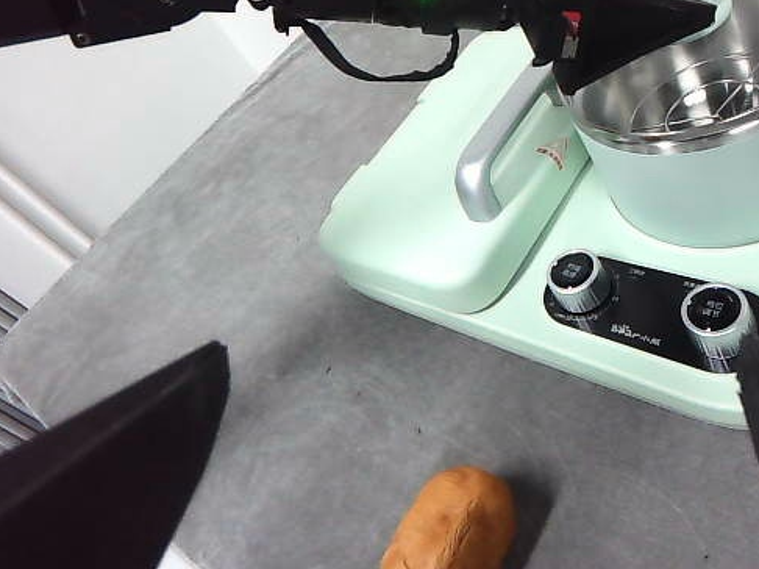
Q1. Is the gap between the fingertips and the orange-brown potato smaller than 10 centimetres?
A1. No.

